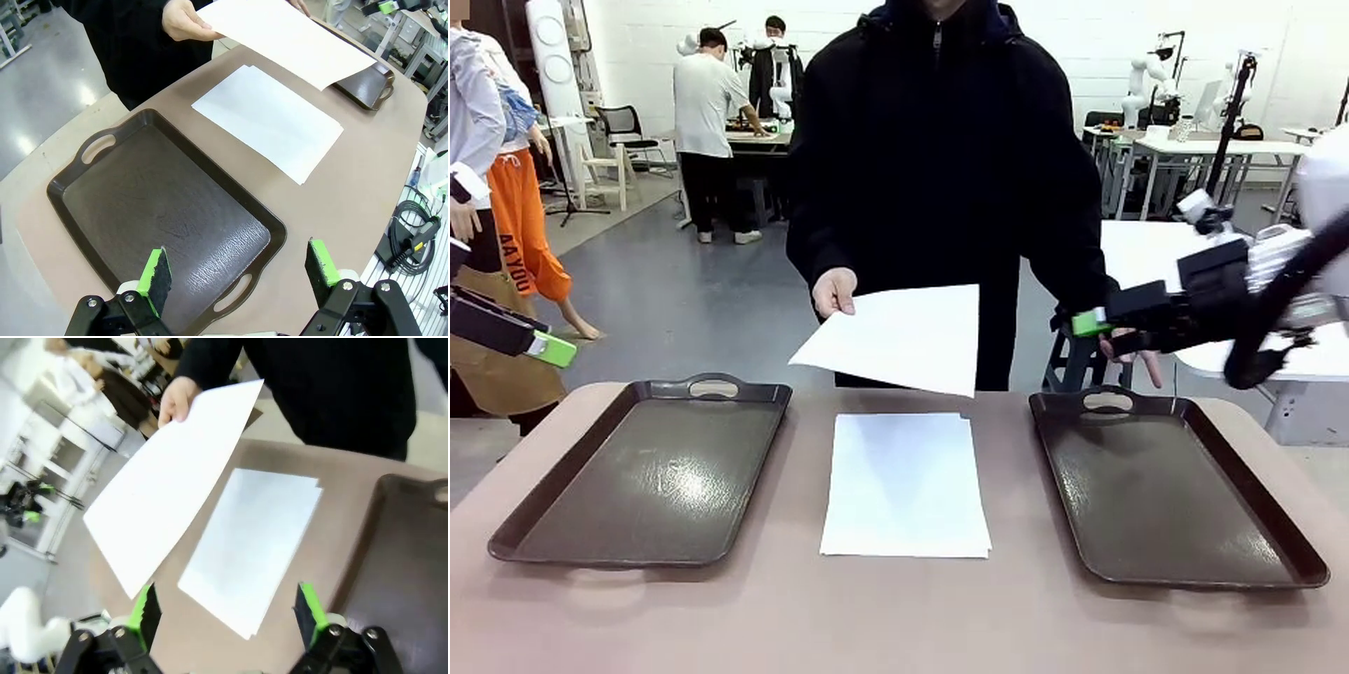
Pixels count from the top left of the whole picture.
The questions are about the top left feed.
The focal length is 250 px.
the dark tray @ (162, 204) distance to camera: 0.449 m
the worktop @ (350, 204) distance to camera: 0.481 m
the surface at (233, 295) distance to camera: 0.380 m
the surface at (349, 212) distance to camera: 0.473 m
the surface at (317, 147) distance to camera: 0.538 m
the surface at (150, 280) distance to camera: 0.104 m
